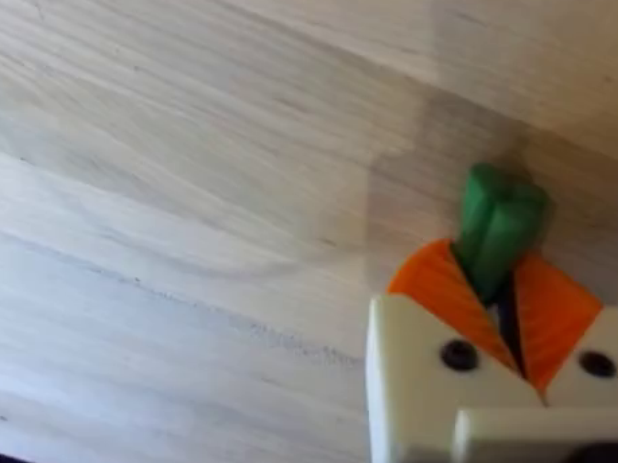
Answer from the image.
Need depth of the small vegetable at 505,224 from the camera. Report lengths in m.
0.172 m
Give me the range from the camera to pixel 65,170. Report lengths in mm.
216 mm
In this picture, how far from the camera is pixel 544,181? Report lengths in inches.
6.8 in
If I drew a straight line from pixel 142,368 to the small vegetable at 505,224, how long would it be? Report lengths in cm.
21.6 cm
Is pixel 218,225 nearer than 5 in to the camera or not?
no
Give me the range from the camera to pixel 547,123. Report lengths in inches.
6.3 in
